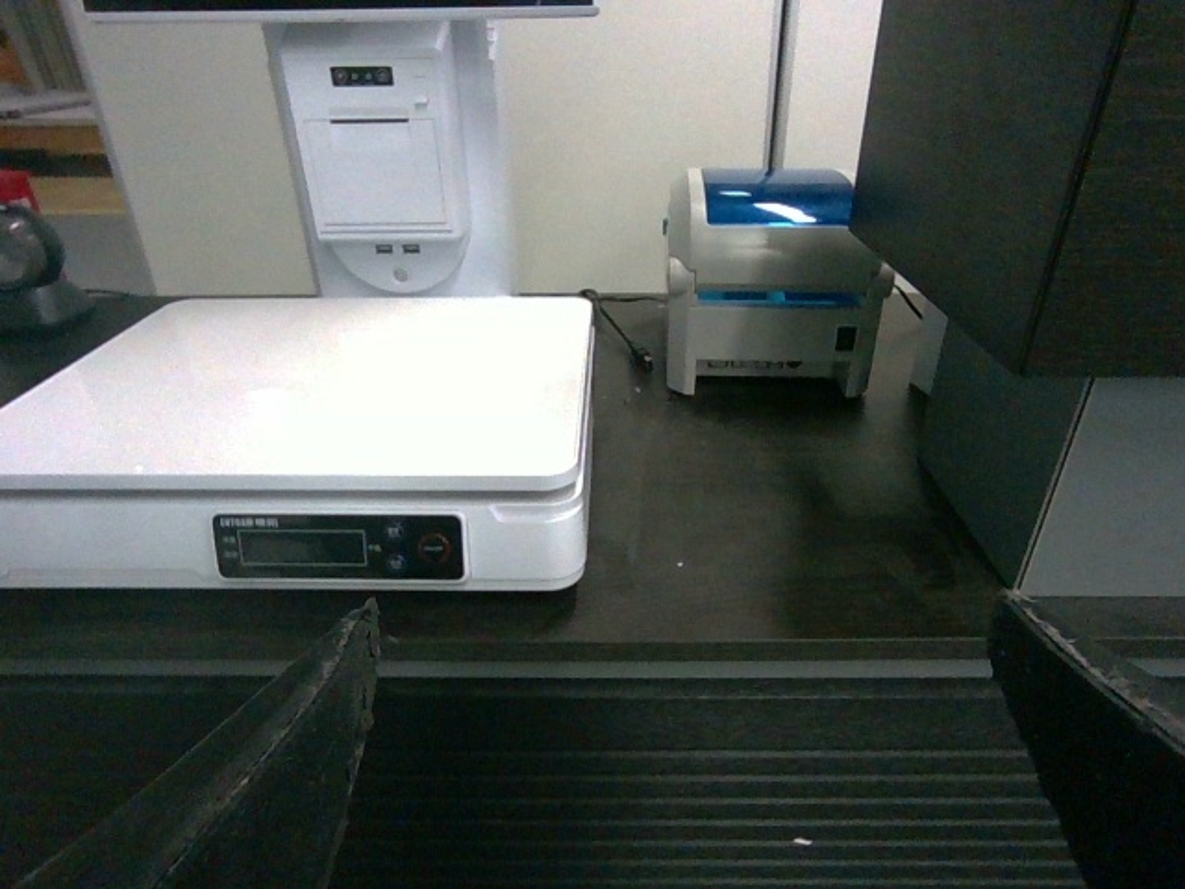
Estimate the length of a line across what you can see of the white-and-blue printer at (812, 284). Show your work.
Real span ≈ 18.5 cm
Edges: (667, 284), (893, 284)
Span in pixels = 893 - 667 = 226 px
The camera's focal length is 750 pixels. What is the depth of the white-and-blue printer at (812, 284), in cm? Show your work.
Depth = focal length × real span / span in pixels = 750 × 18.5 / 226 = 61.4 cm
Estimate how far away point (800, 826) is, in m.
0.465
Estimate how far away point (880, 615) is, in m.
0.418
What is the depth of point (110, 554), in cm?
39.5
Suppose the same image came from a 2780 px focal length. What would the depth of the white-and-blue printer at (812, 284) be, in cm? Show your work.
Depth = focal length × real span / span in pixels = 2780 × 18.5 / 226 = 227.6 cm
